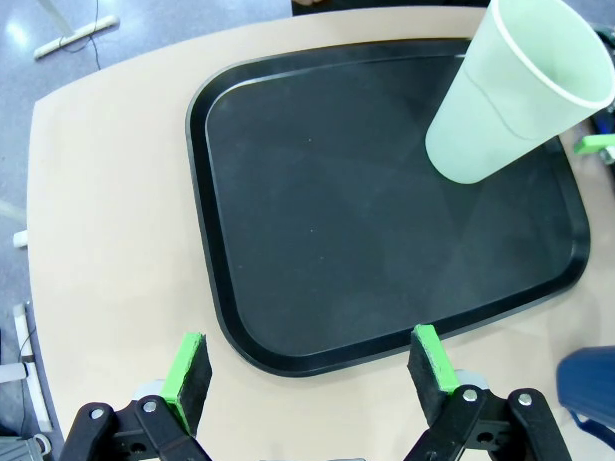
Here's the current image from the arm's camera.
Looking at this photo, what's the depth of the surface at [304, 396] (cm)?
Somewhere near 25.6 cm.

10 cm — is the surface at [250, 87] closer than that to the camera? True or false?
False

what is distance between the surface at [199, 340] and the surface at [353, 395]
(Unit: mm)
175 mm

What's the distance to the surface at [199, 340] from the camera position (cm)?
Somewhere near 12.5 cm.

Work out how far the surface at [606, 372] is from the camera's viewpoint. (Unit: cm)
I'd say 19.5 cm.

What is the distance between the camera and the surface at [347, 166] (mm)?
Close to 292 mm.

